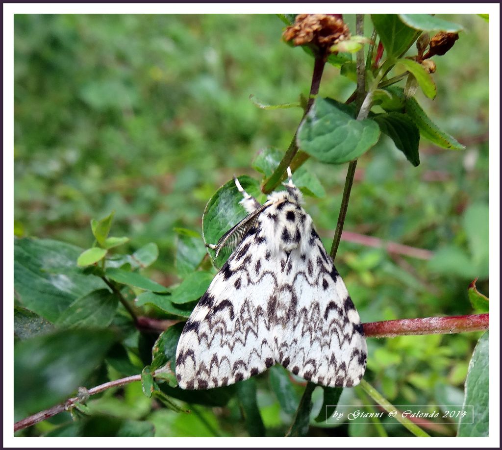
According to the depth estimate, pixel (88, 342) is 40 mm from the camera.
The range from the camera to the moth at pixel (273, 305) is 66 mm.
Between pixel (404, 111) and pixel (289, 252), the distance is 20 mm.
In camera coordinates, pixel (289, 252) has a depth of 69 mm.
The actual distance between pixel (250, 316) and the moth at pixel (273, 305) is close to 3 mm.
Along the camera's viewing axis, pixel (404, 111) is 59 mm out.
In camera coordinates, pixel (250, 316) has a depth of 65 mm.
